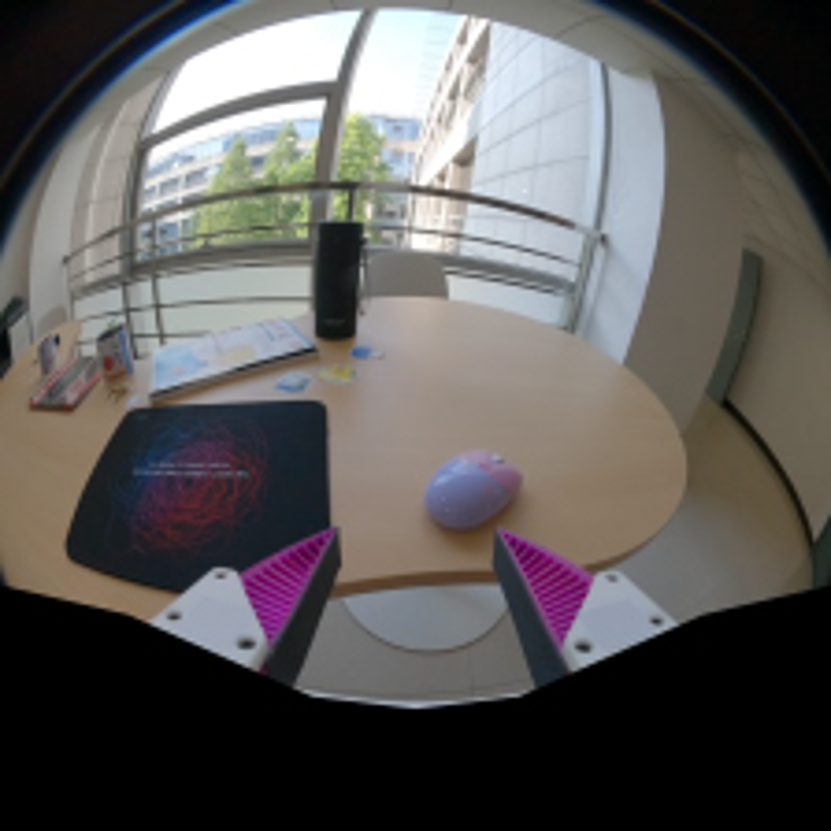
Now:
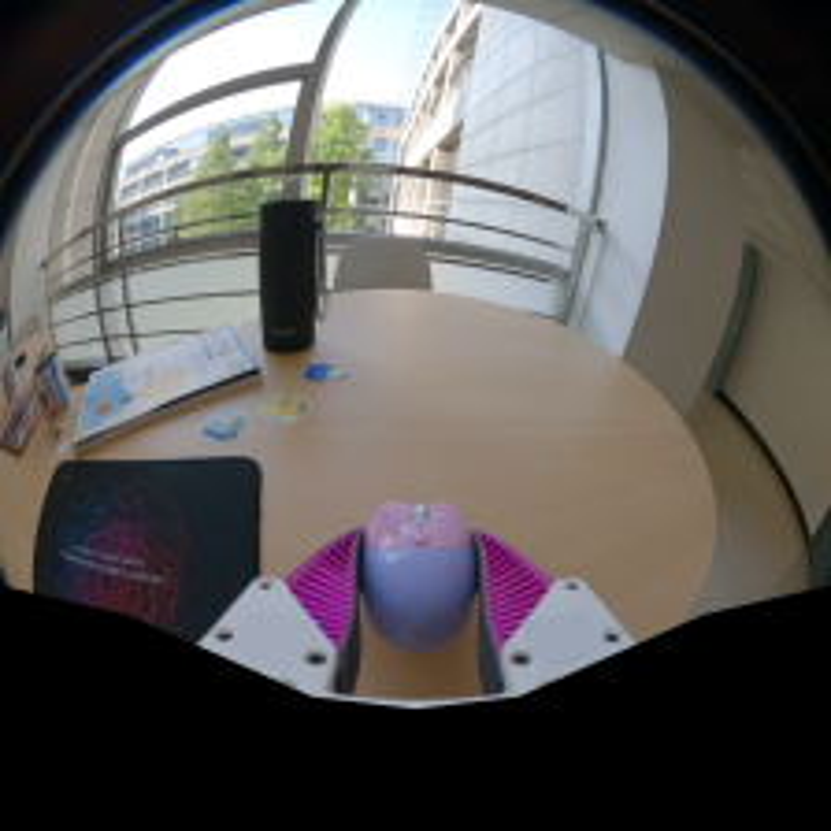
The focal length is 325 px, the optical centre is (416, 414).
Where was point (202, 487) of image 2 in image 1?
[280, 418]
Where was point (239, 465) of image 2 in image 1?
[310, 405]
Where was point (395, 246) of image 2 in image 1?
[415, 260]
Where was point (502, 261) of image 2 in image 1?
[517, 276]
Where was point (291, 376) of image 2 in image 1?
[341, 354]
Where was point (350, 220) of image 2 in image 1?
[369, 234]
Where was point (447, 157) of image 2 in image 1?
[462, 172]
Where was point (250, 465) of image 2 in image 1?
[318, 405]
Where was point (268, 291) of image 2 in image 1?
[321, 289]
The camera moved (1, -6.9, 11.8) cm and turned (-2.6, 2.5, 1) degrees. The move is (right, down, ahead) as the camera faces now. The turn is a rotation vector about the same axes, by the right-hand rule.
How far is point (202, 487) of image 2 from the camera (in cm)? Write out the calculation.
In image 1: (280, 418)
Lens distortion: too large to triangulate
Depth ≈ 22.3 cm
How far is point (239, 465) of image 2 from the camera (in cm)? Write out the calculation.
In image 1: (310, 405)
Lens distortion: too large to triangulate
Depth ≈ 25.0 cm
